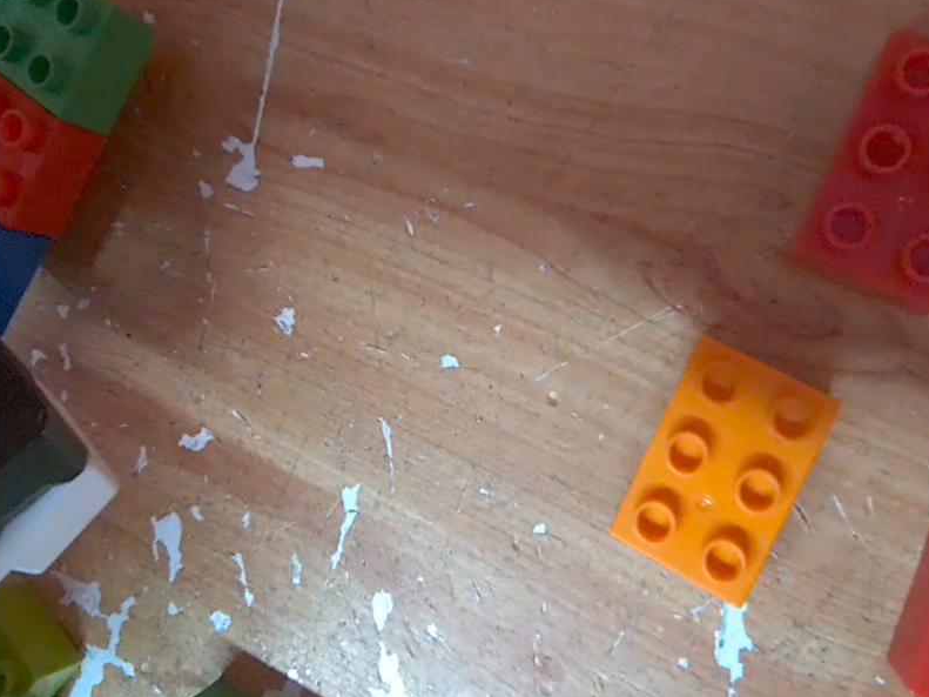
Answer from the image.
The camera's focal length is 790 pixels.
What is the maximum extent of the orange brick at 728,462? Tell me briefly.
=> I'd guess 0.047m.
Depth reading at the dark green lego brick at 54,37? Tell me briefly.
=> Roughly 0.211m.
